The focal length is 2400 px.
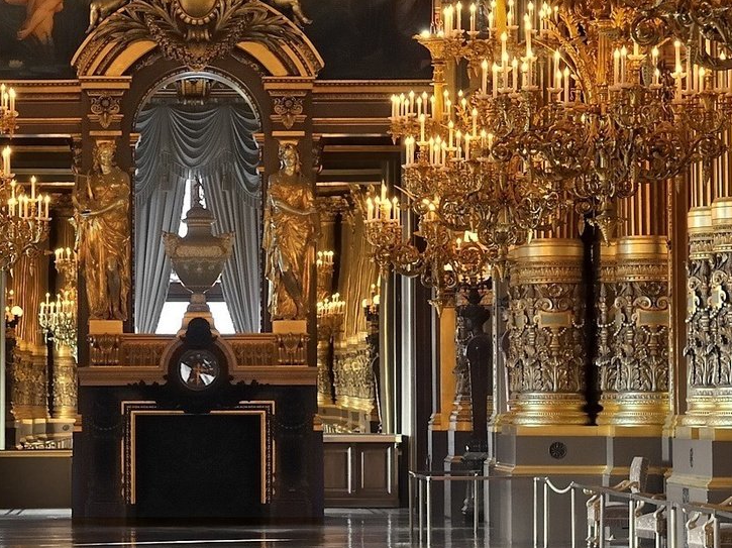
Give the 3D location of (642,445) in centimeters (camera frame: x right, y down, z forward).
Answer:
(295, 183, 2597)

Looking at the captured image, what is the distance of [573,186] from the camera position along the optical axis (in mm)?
17064

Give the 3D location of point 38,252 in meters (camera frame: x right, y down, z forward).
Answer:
(-5.92, -0.38, 43.18)

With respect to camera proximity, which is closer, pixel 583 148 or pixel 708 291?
pixel 583 148

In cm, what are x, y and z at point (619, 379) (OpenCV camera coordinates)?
(272, 114, 2607)

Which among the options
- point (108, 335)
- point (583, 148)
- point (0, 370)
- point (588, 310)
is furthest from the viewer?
point (0, 370)

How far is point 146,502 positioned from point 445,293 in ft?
30.9

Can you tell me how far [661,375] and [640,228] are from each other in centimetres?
157

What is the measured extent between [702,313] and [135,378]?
1515cm

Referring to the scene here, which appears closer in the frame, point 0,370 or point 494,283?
point 494,283

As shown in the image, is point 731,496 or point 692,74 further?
point 731,496

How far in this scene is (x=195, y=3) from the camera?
118 feet

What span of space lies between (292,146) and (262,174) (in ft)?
2.16

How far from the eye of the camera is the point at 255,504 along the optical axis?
3644 cm

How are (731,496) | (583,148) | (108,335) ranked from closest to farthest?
(583,148) < (731,496) < (108,335)

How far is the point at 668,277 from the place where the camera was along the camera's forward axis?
83.2 feet

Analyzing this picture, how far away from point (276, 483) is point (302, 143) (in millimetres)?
5204

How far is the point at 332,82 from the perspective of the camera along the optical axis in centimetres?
3713

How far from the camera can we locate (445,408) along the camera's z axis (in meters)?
37.7

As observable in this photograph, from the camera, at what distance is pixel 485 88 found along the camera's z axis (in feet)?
61.9

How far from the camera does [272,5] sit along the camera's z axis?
121 feet

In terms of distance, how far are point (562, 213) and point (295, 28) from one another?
1736 centimetres

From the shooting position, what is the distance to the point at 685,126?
16.6 meters
